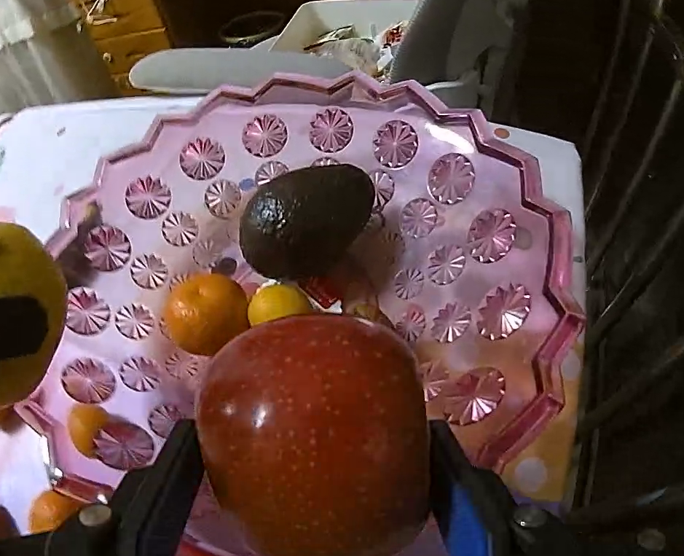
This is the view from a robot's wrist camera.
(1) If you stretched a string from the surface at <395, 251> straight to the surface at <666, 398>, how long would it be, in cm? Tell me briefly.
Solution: Taking depth into account, the surface at <395, 251> and the surface at <666, 398> are 26.8 centimeters apart.
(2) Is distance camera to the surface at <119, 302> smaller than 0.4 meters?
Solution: Yes.
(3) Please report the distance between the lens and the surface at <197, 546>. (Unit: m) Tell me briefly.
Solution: Relative to the camera, the surface at <197, 546> sits at a depth of 0.128 meters.
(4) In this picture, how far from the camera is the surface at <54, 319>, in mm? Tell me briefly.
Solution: The surface at <54, 319> sits 129 millimeters from the camera.
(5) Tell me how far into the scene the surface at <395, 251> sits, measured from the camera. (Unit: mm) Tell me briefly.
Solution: The surface at <395, 251> appears at a camera distance of 252 millimeters.
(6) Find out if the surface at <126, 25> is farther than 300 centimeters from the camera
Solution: No.
